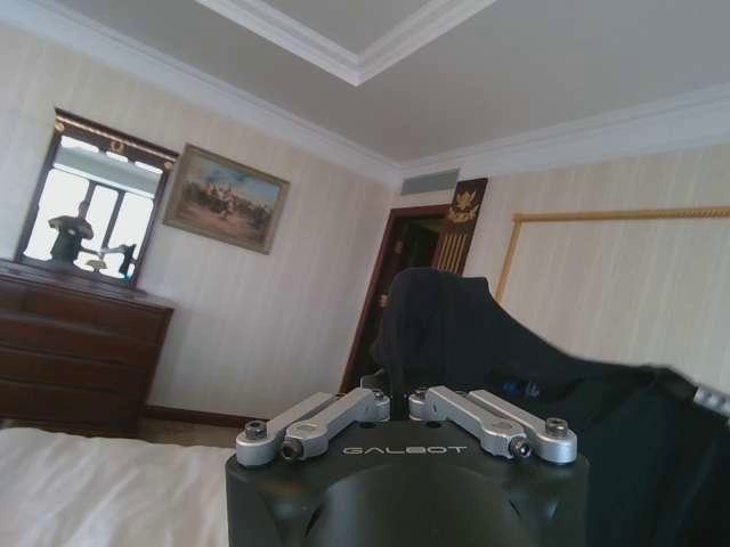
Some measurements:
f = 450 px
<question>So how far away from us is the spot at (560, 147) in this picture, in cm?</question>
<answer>250.2 cm</answer>
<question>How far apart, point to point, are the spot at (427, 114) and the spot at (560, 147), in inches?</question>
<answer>33.1 in</answer>
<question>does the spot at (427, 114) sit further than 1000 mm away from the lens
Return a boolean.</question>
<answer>true</answer>
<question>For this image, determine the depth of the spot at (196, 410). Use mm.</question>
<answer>3330 mm</answer>
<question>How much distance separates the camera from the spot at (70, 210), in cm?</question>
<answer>285.0 cm</answer>
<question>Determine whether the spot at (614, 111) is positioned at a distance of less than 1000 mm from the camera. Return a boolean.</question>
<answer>false</answer>
